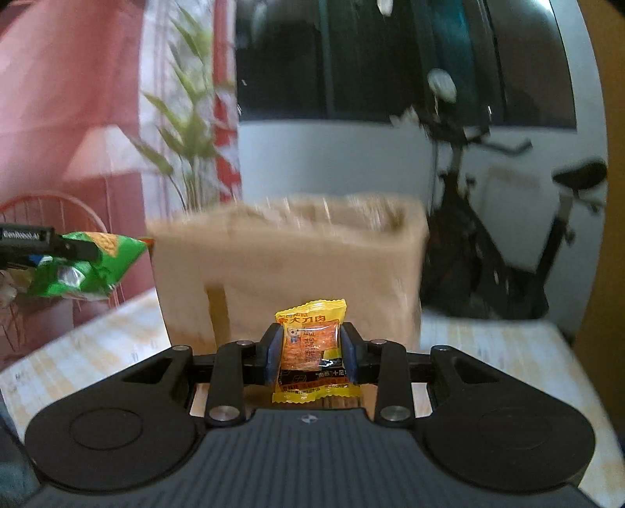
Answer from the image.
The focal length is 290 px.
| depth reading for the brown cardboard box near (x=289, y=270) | 23.3cm |
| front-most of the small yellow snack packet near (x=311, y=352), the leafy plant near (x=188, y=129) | The small yellow snack packet |
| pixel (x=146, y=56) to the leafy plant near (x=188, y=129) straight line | 26.6cm |
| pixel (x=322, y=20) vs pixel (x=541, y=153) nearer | Pixel (x=541, y=153) |
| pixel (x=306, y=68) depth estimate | 135.1cm |
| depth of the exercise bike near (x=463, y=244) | 117.1cm |
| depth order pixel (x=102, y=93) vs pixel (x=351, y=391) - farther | Pixel (x=102, y=93) |
